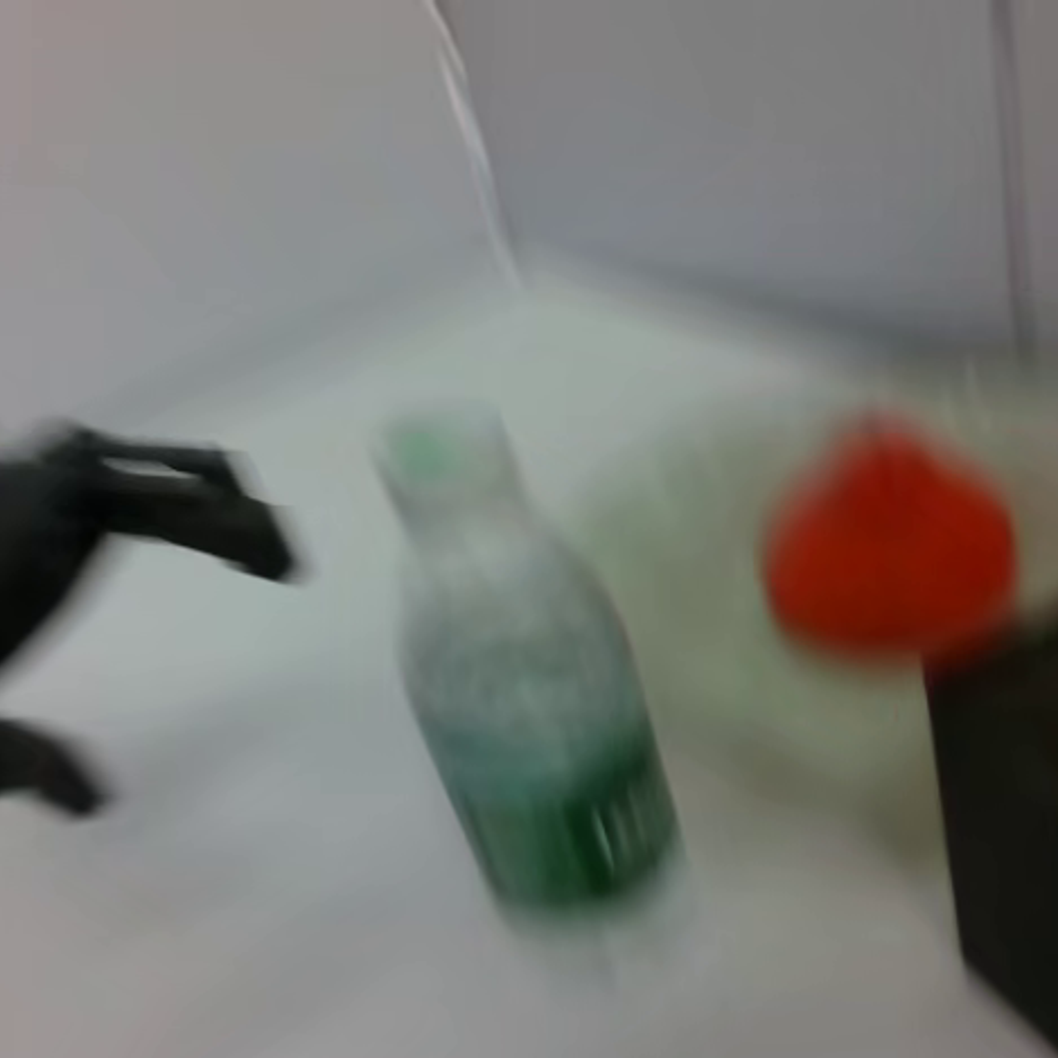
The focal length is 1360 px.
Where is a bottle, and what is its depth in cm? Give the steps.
Location: (522, 686)
Edge pixels: (406, 688), (618, 624)
Size in the image = sqrt((618 - 406)^2 + (688 - 624)^2) = 221 px
Actual size ≈ 5.8 cm
Distance from the camera = focal length * actual size / size in the image = 1360 * 5.8 / 221 = 35.7 cm
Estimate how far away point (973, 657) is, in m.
0.30
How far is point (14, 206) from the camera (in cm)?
75.6
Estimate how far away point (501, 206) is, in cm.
90.0
